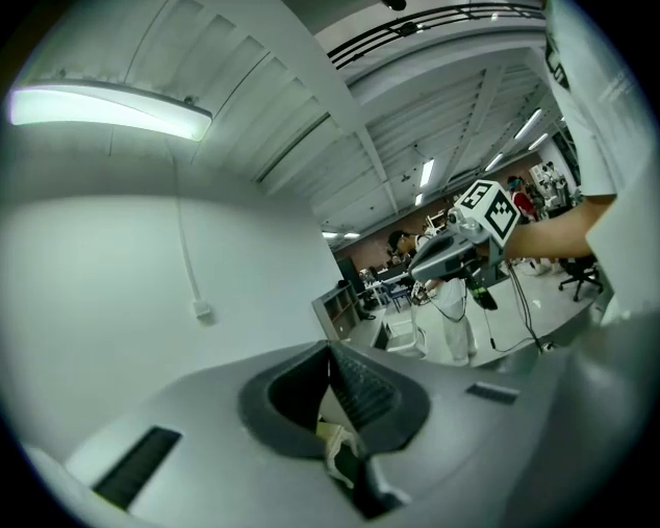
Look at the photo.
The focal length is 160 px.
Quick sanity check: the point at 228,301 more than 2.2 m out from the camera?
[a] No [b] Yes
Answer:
a
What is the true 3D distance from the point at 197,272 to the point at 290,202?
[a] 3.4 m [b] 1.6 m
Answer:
b
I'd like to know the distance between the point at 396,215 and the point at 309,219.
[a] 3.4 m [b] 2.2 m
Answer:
a
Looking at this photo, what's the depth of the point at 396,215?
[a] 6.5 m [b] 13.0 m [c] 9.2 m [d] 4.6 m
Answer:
d
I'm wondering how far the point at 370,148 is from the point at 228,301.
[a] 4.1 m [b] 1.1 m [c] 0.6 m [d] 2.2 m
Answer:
d
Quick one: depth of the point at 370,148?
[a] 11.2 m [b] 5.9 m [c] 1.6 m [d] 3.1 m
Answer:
c
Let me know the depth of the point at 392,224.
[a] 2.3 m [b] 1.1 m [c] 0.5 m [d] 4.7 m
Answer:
d
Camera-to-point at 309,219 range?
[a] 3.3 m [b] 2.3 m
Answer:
b
